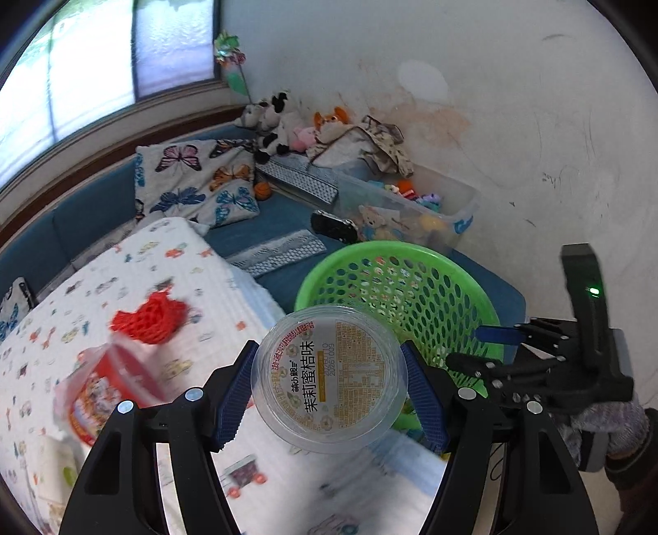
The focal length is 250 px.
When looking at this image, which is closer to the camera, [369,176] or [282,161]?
[369,176]

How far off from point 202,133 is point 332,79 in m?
0.698

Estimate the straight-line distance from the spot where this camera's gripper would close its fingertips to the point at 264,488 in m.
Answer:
0.154

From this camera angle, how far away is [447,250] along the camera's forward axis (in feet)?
2.531

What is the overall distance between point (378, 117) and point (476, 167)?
1.411ft

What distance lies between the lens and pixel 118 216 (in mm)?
828

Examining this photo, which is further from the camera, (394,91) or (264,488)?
(394,91)

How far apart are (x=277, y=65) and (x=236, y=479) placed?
1.574 meters

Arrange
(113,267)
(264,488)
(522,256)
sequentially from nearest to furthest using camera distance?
(264,488), (113,267), (522,256)

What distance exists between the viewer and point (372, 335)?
0.115m

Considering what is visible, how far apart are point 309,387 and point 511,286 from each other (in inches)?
36.75

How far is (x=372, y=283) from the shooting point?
417 millimetres

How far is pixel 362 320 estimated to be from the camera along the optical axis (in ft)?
0.389

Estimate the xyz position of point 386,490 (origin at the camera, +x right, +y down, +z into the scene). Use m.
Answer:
(0.050, 0.179, 0.156)

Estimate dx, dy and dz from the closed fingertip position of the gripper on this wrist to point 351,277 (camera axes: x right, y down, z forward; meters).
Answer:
(0.037, -0.039, 0.260)

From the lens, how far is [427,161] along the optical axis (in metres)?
0.808

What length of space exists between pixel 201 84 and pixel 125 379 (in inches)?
81.60

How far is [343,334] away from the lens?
0.385 ft

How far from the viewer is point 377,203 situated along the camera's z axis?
28.45 inches

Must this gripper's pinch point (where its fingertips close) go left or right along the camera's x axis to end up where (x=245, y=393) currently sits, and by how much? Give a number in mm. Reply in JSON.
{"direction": "left", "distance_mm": 33}

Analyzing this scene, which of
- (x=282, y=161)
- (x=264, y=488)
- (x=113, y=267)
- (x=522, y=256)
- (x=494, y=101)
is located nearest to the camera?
(x=264, y=488)

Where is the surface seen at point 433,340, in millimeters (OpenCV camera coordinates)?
(191, 109, 421)

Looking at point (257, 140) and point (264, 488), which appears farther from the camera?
point (257, 140)

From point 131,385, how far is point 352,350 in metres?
0.183

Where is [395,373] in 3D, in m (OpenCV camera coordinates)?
(0.031, 0.042, 0.107)

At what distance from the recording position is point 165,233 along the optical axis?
1.383ft

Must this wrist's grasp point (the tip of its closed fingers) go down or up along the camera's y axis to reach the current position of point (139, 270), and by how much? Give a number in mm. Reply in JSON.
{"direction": "up", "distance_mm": 50}
